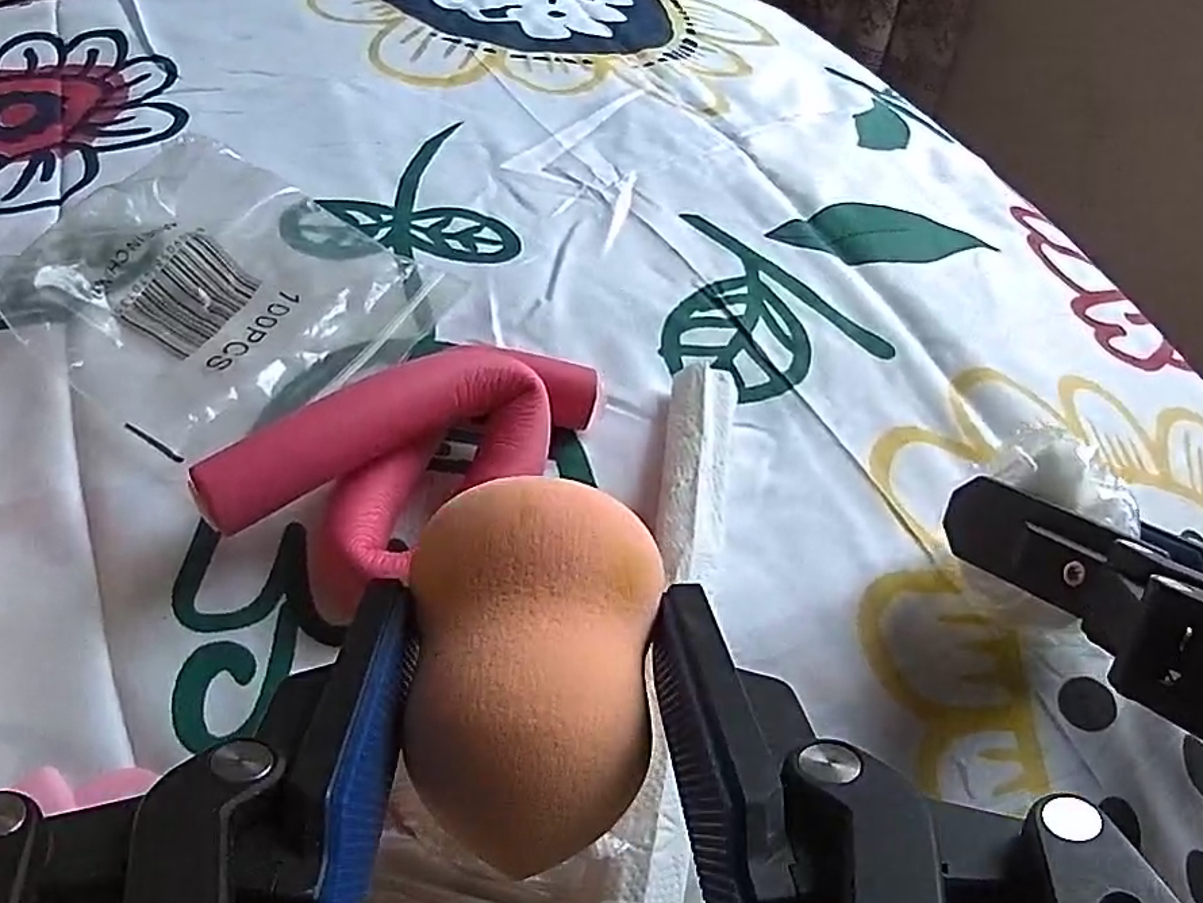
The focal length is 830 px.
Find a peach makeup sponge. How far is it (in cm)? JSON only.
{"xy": [538, 577], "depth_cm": 10.4}
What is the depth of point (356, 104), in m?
0.297
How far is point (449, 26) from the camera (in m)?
0.359
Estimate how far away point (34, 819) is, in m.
0.062
